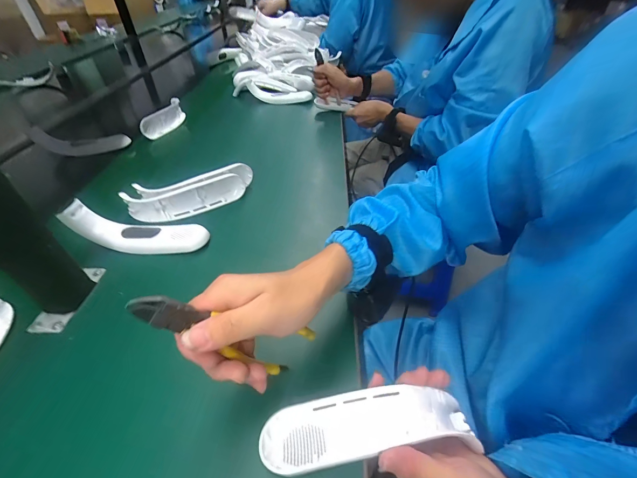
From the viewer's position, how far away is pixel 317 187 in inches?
44.04

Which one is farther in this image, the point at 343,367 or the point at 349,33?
the point at 349,33

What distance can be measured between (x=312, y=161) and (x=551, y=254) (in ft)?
2.873

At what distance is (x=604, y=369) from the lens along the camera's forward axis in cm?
21.6

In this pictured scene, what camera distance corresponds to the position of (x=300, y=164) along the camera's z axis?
3.471 ft

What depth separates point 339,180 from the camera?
1.101m

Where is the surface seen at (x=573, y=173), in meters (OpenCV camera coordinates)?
(0.174, -0.044, 0.208)

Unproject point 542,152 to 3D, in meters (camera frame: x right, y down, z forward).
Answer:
(0.159, -0.061, 0.216)

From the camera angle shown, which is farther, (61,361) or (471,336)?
(471,336)

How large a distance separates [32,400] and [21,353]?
69mm

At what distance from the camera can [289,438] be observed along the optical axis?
0.901 feet

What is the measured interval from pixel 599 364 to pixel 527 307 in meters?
0.057

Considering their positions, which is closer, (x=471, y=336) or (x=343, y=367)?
(x=343, y=367)

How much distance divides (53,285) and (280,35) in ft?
3.799

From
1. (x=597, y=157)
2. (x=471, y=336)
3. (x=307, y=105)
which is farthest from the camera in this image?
(x=307, y=105)

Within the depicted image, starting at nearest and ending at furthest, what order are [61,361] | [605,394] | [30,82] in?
[605,394], [61,361], [30,82]

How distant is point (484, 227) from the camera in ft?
1.056

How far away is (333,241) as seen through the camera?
30.7cm

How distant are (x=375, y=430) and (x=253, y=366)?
12.1cm

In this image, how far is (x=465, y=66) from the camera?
2.054 feet

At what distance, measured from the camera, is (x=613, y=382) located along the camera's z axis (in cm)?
21.3

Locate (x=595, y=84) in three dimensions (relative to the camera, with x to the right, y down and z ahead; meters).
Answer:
(0.175, -0.098, 0.193)

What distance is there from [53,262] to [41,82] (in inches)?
51.18
